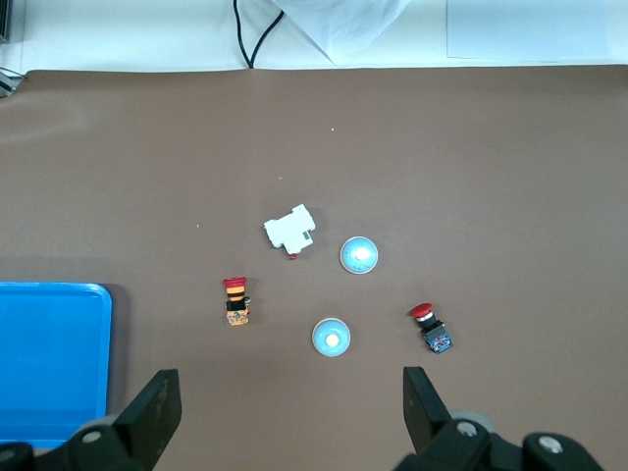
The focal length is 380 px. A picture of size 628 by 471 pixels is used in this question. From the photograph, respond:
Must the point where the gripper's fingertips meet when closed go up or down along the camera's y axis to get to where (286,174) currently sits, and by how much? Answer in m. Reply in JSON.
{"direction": "up", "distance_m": 0.171}

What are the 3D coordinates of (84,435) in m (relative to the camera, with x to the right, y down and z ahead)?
(-0.064, 0.055, 0.103)

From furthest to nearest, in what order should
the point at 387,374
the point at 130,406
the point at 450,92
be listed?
the point at 450,92, the point at 387,374, the point at 130,406

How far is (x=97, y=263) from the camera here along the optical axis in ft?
2.16

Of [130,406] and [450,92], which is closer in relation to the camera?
[130,406]

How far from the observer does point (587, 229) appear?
662 mm

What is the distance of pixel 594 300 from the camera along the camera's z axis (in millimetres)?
651

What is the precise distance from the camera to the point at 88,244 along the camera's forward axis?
663 mm

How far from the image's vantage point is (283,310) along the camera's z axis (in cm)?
65.3

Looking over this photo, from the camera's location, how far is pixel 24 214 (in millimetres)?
668

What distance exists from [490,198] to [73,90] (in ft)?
2.56

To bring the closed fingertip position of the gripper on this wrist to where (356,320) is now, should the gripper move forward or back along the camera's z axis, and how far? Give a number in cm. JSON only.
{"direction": "forward", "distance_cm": 48.7}

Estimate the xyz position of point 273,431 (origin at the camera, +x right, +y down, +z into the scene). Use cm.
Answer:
(-7.2, 32.7, 63.5)

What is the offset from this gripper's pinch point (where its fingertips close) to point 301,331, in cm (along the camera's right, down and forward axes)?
(-1.4, 10.1, 48.6)

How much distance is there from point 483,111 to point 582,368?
47.8 cm

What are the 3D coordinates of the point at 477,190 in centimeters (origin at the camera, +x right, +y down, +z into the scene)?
(28.5, -8.2, 67.0)

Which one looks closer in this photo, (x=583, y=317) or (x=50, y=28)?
(x=583, y=317)

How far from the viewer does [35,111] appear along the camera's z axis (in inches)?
26.99

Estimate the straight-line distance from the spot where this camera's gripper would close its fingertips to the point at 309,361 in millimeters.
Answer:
505

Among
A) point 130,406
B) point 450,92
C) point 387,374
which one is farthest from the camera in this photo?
point 450,92

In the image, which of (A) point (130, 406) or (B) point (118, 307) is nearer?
(A) point (130, 406)

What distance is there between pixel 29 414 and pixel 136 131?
1.689 feet

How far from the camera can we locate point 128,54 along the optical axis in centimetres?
69.5

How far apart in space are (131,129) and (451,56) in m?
0.60

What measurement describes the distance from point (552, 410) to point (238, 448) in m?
0.53

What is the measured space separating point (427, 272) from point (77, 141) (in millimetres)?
667

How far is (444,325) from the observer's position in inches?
25.56
